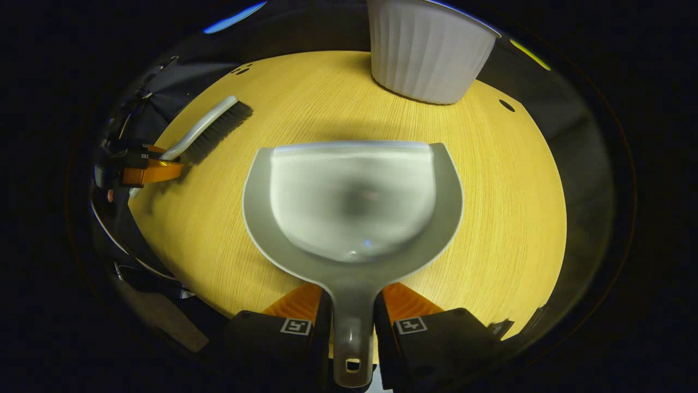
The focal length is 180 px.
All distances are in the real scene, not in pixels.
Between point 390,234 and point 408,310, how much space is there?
0.091 m

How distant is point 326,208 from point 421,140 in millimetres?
160

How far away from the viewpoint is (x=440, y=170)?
168 mm

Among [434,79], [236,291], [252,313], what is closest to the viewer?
[252,313]

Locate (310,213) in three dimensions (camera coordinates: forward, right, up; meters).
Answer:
(0.177, -0.041, -0.015)

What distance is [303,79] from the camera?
269 millimetres

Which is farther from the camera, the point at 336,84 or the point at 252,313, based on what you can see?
the point at 336,84

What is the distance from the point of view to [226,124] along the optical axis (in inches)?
8.46

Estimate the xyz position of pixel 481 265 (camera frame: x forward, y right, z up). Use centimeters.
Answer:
(15.1, 15.8, -8.8)

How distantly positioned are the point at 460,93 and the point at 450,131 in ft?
0.323

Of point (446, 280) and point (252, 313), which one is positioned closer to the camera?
point (252, 313)

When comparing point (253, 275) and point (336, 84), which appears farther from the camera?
point (336, 84)

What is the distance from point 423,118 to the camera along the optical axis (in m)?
0.222

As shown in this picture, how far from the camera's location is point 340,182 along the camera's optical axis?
18.2cm

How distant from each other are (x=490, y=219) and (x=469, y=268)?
0.077 meters

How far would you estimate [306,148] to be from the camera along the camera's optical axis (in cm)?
18.0

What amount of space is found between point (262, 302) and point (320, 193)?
15.8cm

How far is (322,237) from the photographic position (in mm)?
169

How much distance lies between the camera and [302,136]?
214 mm

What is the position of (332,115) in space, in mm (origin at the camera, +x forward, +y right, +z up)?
(225, -26, 140)

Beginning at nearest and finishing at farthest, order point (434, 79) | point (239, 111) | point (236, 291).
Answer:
point (236, 291) < point (434, 79) < point (239, 111)

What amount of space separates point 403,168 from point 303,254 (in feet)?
0.473

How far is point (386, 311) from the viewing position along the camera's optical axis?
8.4cm
